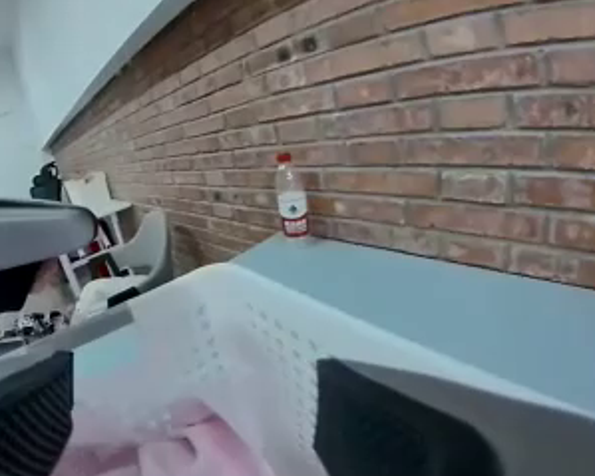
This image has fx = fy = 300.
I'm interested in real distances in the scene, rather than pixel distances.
Straight-line distance, the point at <198, 38> to the point at <353, 144>: 550 millimeters.
Between the point at <112, 112> and the point at <353, 144>, the one closer to the camera is the point at <353, 144>.
From the viewpoint of this photo, the point at <279, 136> is 726 millimeters away.
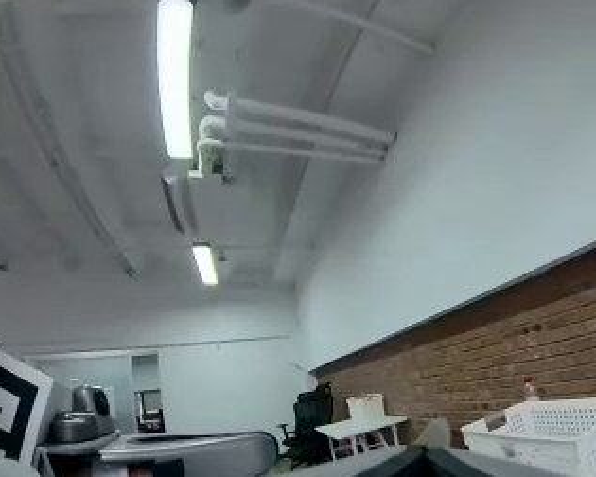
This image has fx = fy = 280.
Straight-line distance, the point at <562, 307> to the point at <496, 345>: 428 millimeters.
Between the point at <369, 385> and the point at <284, 182>, the one closer to the camera is the point at <369, 385>.
From the viewpoint of this photo, the point at <263, 262> is 4702 millimeters away.
